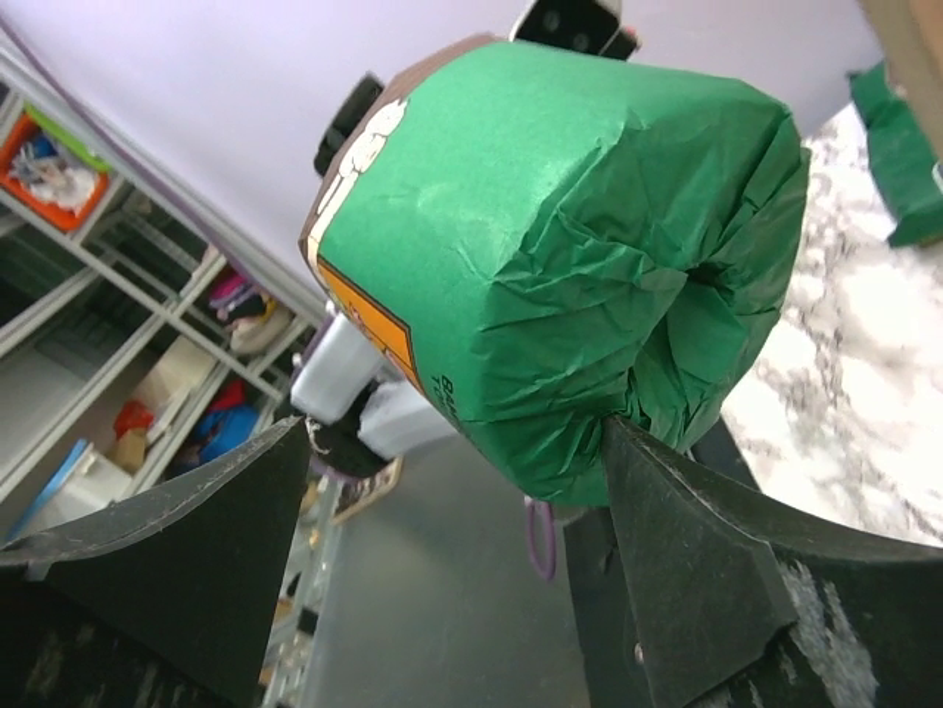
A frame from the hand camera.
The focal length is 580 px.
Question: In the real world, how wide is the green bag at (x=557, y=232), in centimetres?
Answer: Maybe 13.0 cm.

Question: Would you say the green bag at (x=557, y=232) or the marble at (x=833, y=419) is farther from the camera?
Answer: The marble, I'd say.

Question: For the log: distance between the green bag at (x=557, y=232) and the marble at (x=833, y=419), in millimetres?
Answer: Best guess: 366 mm.

